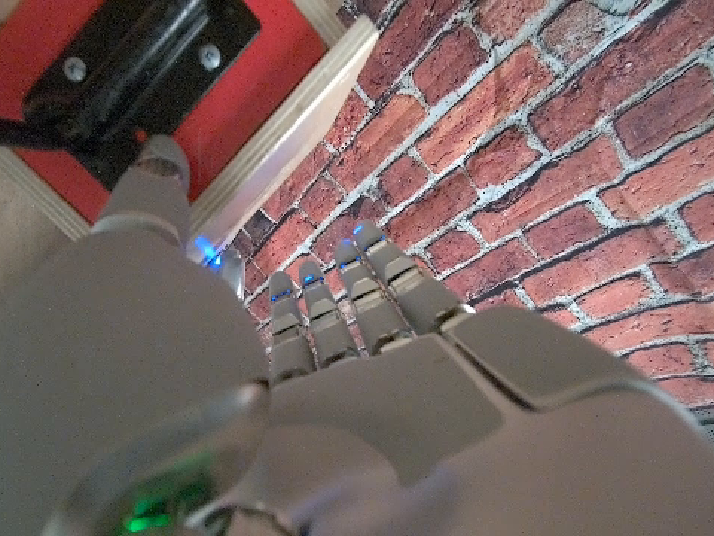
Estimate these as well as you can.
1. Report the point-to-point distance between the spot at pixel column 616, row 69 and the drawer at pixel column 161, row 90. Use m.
0.496
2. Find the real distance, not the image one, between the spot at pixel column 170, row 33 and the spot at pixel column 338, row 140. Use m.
0.464
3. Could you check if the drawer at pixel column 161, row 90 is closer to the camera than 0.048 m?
no
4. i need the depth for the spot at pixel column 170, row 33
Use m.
0.107
